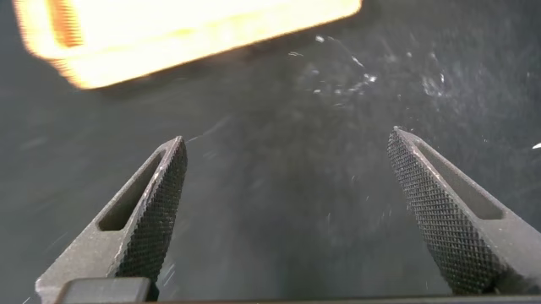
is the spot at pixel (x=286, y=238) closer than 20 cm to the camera nope
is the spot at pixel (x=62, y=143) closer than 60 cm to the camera yep
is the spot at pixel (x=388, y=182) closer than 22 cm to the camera nope
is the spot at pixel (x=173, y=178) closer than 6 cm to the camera nope
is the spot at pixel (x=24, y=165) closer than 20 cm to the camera nope
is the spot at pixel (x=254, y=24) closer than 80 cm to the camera yep
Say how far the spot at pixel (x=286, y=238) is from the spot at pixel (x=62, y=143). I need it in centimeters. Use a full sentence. The direct distance between the spot at pixel (x=286, y=238) and the spot at pixel (x=62, y=143) works out to 28.3 cm.
